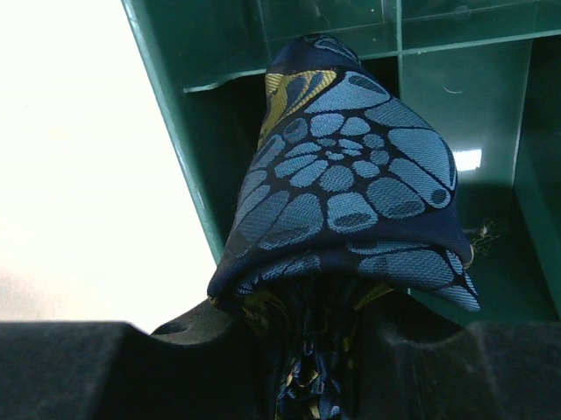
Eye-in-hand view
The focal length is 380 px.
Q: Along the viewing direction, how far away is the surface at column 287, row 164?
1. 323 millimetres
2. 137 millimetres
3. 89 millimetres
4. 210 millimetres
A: 3
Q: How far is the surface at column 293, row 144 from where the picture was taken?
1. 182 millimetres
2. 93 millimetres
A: 2
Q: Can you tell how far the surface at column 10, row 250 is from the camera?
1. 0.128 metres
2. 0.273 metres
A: 2
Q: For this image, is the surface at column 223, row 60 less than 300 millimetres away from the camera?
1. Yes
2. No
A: 1
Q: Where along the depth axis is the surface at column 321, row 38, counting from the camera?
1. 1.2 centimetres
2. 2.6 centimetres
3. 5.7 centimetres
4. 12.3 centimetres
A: 4
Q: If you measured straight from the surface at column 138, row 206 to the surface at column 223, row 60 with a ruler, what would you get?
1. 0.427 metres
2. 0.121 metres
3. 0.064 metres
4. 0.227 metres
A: 2
